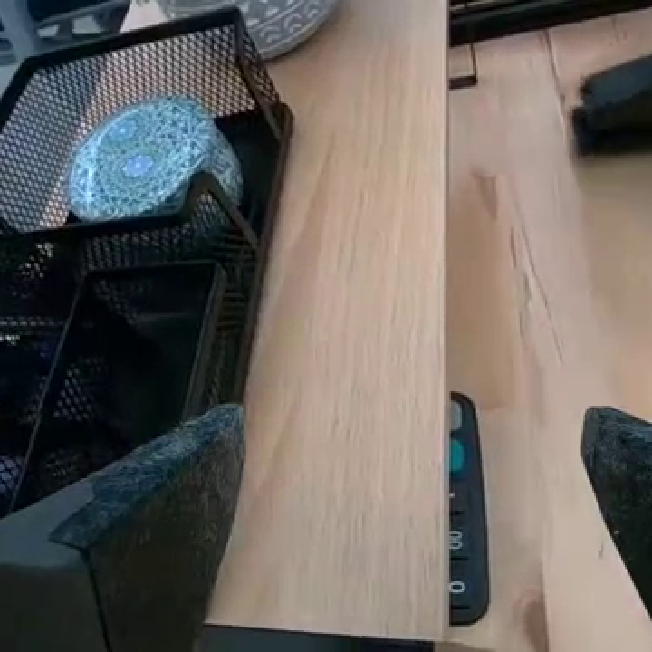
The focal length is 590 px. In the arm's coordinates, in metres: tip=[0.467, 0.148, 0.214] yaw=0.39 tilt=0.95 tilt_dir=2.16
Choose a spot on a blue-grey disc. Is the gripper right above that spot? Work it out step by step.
Blue-grey disc: at (154, 162)
Going straight down, the gripper lands at: (507, 600)
Offset right in the image ≈ -0.093 m
Offset up in the image ≈ 0.121 m
Image right, in the arm's axes = (cos(yaw), sin(yaw)) = (cos(0.39), sin(0.39)) = (0.925, 0.380)
Image up, in the arm's axes = (-sin(yaw), cos(yaw)) = (-0.380, 0.925)
Move = offset right · image right + offset up · image up = -0.093 · (0.925, 0.380) + 0.121 · (-0.380, 0.925) = (-0.132, 0.077) m
Target = tip + move = (0.467, 0.148) + (-0.132, 0.077) = (0.335, 0.225) m
Distance to move = √((-0.132)² + 0.077²) = 0.153 m
Lined up (within 0.02 m)? 0.153 ≥ 0.02, so no
